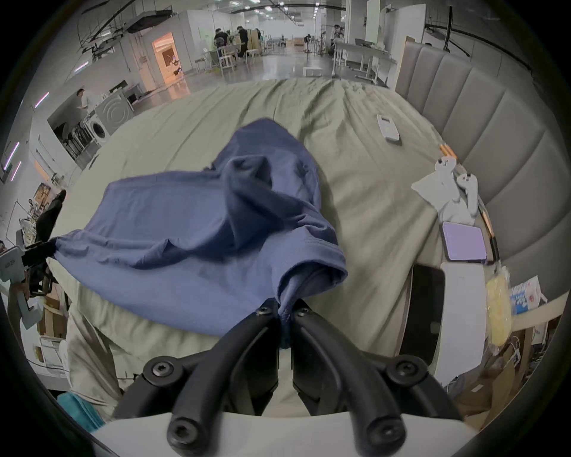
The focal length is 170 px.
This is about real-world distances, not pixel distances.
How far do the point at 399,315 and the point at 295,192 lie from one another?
9.07 inches

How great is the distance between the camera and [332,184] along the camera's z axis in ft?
0.935

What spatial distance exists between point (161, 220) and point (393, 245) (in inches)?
15.68

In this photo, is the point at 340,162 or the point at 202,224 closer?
the point at 202,224

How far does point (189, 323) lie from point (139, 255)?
0.488 feet

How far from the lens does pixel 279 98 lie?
48.1 cm

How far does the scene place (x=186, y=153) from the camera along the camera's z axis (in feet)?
1.181

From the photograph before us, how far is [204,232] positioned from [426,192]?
42.0 cm

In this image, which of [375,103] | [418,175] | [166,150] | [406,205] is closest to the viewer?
[406,205]

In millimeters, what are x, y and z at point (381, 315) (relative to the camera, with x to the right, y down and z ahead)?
(127, 115, 182)

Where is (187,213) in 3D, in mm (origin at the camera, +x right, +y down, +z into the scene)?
(-169, -26, 258)

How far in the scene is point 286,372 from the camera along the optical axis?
0.159m

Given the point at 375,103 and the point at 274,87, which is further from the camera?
the point at 274,87

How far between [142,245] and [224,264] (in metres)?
0.169

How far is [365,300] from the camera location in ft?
0.639

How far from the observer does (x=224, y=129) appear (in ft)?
1.296

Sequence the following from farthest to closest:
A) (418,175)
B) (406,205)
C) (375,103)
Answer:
(375,103), (418,175), (406,205)

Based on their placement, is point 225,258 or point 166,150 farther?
point 166,150

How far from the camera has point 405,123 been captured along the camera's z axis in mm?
403

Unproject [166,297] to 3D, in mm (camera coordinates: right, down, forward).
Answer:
(-168, 96, 187)

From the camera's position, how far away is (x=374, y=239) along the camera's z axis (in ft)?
0.768

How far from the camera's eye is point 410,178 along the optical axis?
11.42 inches

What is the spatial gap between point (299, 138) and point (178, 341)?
44.9 cm
